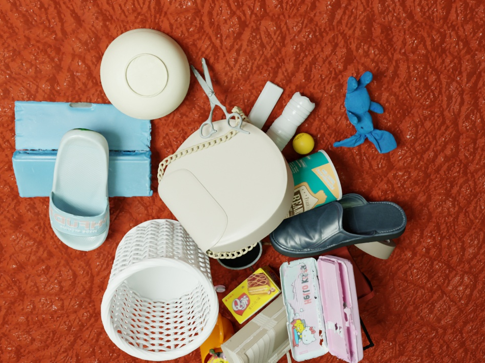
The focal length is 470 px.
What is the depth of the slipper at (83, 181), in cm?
78.3
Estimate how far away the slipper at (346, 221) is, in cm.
88.4
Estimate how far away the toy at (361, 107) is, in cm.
85.5
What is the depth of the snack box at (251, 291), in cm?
94.5
